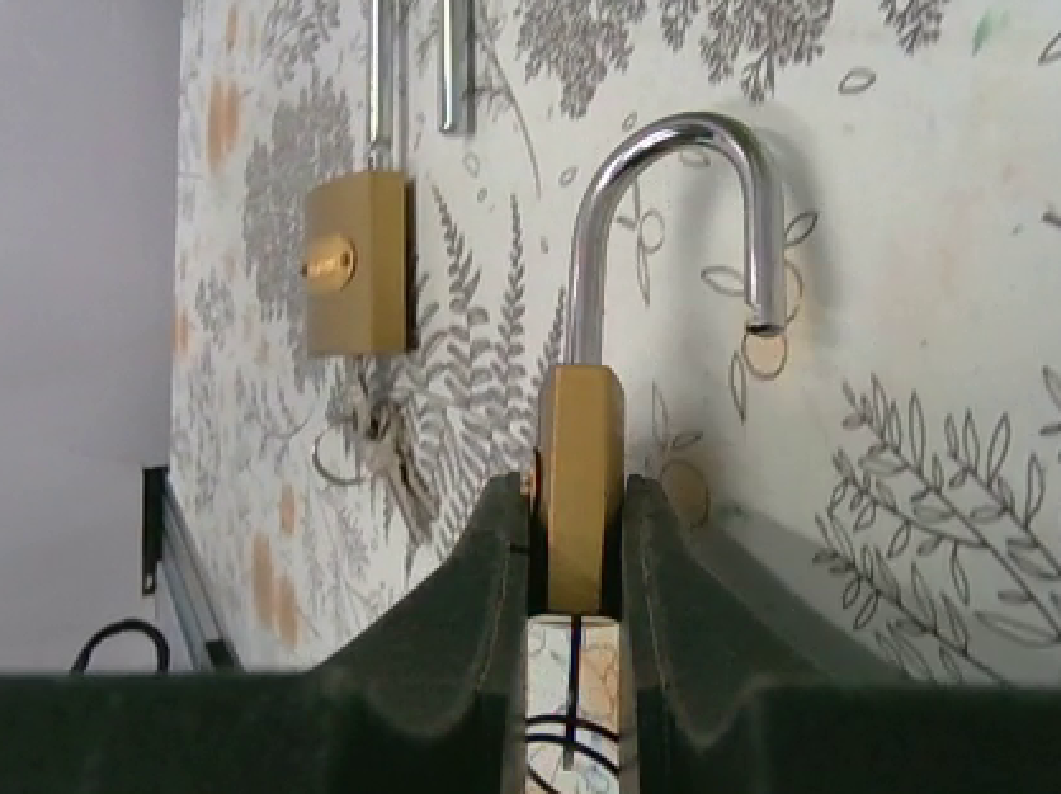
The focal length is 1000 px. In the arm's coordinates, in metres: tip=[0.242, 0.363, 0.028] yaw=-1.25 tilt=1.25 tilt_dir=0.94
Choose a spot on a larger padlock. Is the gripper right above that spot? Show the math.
Larger padlock: at (356, 214)
Where the gripper would land: (662, 499)
Error right in the picture ≈ -0.110 m
Error up in the picture ≈ 0.060 m
Picture right, in the arm's axes = (cos(yaw), sin(yaw)) = (cos(-1.25), sin(-1.25)) = (0.315, -0.949)
Picture up, in the arm's axes = (-sin(yaw), cos(yaw)) = (0.949, 0.315)
Move = error right × picture right + error up × picture up = -0.110 × (0.315, -0.949) + 0.060 × (0.949, 0.315) = (0.022, 0.123) m
New position = tip + move = (0.242, 0.363) + (0.022, 0.123) = (0.264, 0.486) m
Distance to move = √(0.022² + 0.123²) = 0.125 m
Lined up (within 0.02 m)? 0.125 ≥ 0.02, so no
